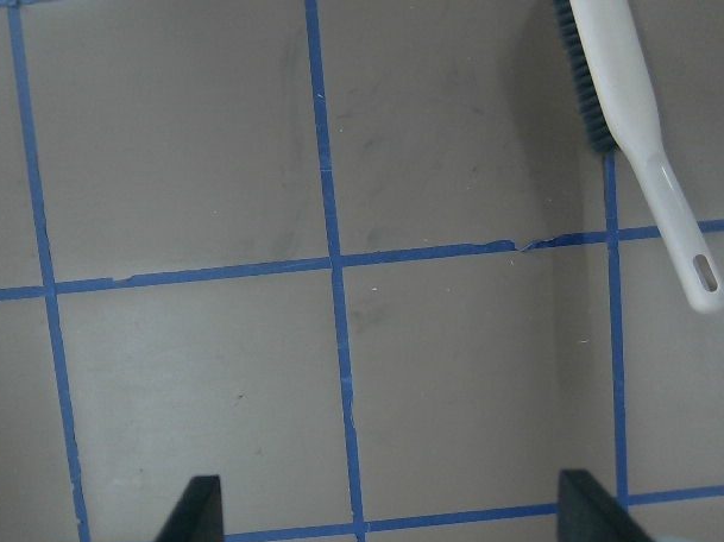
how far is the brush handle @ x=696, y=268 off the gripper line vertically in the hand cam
Up 4.9 cm.

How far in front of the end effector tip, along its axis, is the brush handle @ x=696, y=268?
Roughly 23.9 cm.

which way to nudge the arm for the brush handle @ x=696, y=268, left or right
Right.

